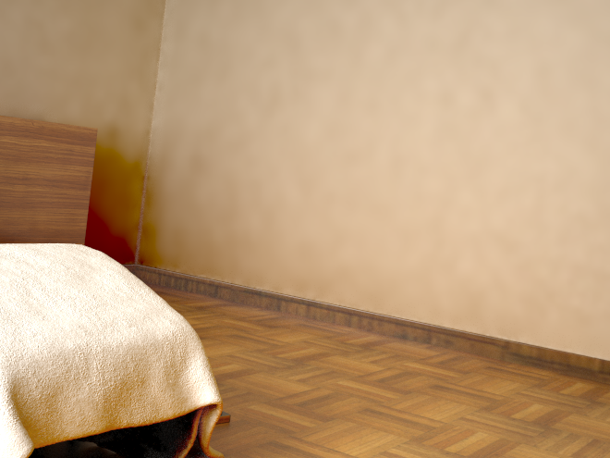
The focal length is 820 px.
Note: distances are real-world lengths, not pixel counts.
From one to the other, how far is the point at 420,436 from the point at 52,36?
3136 mm

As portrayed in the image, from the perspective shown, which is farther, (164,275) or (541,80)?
(164,275)

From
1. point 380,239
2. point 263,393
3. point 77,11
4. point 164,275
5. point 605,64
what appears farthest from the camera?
point 164,275

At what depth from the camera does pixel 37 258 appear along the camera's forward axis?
2.06 metres

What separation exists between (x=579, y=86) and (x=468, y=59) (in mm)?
581

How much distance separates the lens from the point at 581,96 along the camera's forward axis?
362cm

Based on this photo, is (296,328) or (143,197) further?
(143,197)

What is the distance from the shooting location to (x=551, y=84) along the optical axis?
370 centimetres

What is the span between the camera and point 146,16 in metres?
5.06

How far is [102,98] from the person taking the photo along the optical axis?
4878 mm

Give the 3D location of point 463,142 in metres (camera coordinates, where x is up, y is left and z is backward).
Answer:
(0.42, -0.78, -3.96)

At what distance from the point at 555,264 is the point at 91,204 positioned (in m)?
2.71

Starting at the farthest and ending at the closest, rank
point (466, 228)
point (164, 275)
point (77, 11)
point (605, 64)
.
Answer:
point (164, 275) → point (77, 11) → point (466, 228) → point (605, 64)

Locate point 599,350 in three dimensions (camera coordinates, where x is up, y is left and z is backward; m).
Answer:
(-0.53, -1.29, -3.60)

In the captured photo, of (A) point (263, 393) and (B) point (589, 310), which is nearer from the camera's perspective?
(A) point (263, 393)

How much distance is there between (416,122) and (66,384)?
275cm

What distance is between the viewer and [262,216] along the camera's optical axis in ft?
15.4

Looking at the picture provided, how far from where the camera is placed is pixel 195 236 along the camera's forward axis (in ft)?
16.4

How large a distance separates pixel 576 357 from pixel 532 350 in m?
0.20

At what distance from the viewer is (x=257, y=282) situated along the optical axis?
471cm

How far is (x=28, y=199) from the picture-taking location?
4.06 metres

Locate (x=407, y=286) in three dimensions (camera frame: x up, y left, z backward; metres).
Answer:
(-0.29, -0.52, -4.15)

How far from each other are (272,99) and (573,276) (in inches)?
77.4
